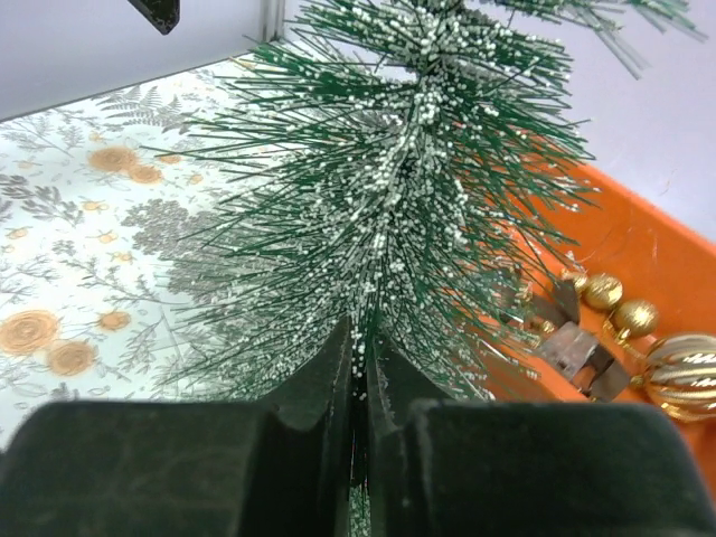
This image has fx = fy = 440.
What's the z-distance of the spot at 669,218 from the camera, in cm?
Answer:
The camera is 41.9 cm from the spot at 669,218.
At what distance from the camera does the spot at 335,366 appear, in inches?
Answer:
Close to 4.0 in.
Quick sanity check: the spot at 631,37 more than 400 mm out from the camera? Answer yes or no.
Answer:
yes
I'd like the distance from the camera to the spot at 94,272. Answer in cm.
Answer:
Approximately 36.1 cm.
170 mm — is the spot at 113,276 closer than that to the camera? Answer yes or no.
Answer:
no
